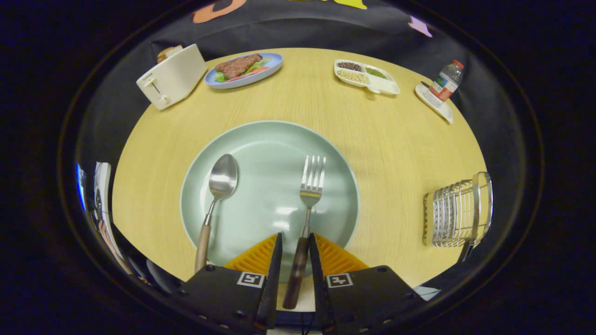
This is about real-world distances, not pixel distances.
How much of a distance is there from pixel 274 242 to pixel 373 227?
11.9cm

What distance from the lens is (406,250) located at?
0.461ft

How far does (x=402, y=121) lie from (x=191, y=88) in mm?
480

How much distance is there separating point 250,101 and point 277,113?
0.068m

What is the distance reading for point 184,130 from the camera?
20.8cm

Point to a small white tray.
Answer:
(436,104)

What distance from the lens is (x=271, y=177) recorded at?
6.84 inches

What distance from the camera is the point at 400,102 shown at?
0.247 meters

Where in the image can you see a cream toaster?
[171,77]

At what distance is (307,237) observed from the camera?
5.41 inches

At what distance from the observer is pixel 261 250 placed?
0.107m

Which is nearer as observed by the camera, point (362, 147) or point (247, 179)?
point (247, 179)

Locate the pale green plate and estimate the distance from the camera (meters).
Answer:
[260, 139], 0.187 meters

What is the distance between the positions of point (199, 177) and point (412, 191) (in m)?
0.292

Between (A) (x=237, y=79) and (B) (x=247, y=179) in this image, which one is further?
(A) (x=237, y=79)

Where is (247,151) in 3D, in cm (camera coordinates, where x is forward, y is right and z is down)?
(18.4, -7.1, -2.8)

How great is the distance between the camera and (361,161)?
19.2cm

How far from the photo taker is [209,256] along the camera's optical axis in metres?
0.119

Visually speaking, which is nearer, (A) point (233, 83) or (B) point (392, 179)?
(B) point (392, 179)

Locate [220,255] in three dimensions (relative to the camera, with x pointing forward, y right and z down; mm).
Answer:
(128, -95, 113)

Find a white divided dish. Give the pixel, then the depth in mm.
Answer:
(368, 77), 252 mm

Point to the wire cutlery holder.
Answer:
[458, 211]
